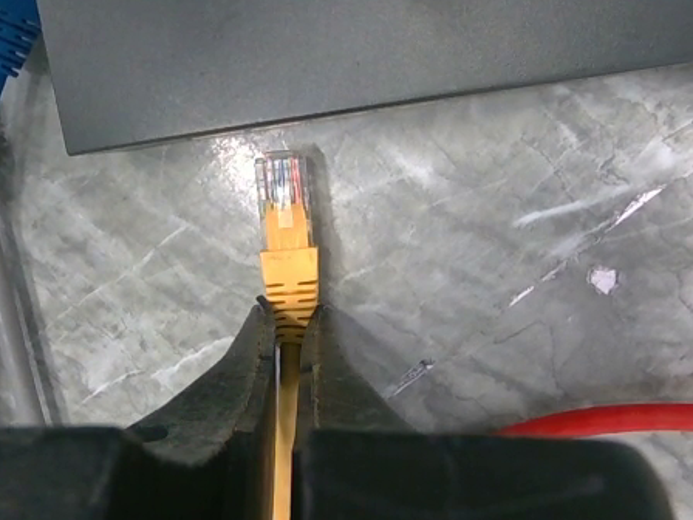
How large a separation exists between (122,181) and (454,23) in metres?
0.093

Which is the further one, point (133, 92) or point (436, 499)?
point (133, 92)

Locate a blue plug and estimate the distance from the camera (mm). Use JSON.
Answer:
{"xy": [6, 17], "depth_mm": 138}

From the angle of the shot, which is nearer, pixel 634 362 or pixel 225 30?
pixel 225 30

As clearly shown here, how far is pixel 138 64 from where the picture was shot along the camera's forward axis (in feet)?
0.395

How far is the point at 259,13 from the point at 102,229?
3.02 inches

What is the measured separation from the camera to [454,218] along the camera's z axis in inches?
5.53

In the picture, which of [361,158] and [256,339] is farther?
[361,158]

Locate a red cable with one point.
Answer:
(644, 420)

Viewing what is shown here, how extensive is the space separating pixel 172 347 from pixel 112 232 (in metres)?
0.035

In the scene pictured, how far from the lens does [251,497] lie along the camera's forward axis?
7.0 centimetres

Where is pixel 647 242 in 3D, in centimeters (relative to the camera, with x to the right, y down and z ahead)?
(6.5, -0.4, 13.4)

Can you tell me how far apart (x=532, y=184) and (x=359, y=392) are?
0.068 m

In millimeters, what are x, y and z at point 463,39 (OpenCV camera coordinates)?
(21, -39, 108)

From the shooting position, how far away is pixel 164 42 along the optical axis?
0.388 ft

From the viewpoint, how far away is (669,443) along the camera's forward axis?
0.467 ft

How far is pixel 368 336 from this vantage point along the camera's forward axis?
151mm

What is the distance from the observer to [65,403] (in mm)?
174

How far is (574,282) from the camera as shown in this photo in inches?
5.45
